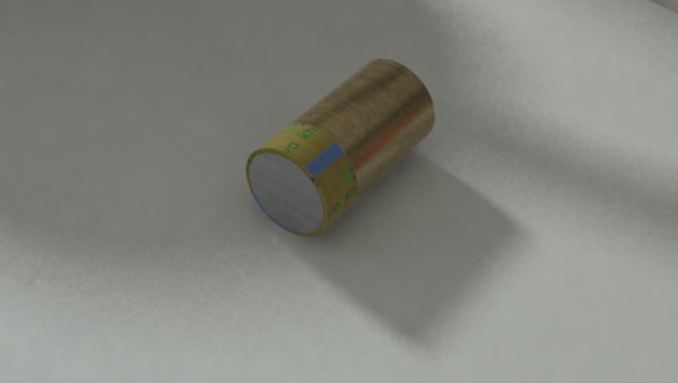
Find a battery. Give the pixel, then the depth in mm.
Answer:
[340, 147], 328 mm

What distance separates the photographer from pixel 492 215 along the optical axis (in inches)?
13.89

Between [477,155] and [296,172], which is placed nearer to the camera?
[296,172]

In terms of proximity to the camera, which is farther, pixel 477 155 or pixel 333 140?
pixel 477 155

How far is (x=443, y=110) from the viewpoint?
39.3cm

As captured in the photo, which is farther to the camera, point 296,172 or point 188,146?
point 188,146

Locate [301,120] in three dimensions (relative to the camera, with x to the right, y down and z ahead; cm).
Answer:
(-1.2, -2.2, 33.5)

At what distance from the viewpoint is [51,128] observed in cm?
37.5

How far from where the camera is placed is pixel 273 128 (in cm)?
38.0

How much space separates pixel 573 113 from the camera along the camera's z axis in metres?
0.395

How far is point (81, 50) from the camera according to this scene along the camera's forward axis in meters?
0.410

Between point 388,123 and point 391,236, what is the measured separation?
0.037 meters

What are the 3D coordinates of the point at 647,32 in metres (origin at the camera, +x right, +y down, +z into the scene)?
(0.127, -0.066, 0.437)

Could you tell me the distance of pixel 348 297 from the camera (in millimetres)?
323

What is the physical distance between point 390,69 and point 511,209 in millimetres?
62

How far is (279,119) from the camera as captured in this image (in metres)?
0.385

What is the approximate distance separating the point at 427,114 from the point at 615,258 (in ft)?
0.253
